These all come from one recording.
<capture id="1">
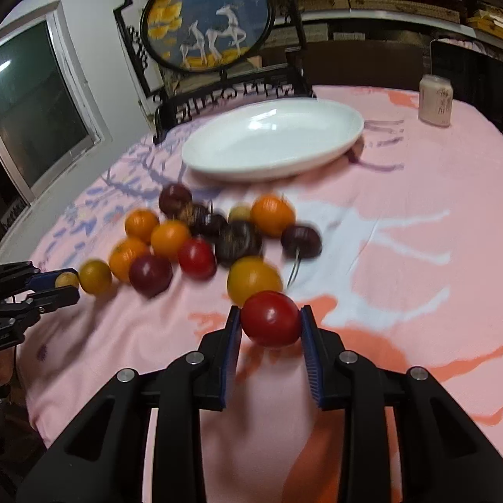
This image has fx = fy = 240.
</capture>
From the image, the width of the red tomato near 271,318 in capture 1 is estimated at 29 millimeters.
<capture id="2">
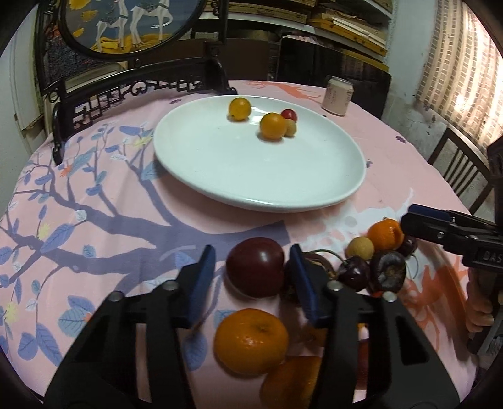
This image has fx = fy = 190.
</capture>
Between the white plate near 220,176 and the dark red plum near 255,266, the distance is 110 millimeters.
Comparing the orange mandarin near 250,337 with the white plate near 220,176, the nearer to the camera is the orange mandarin.
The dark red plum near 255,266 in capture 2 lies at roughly 104 millimeters from the camera.
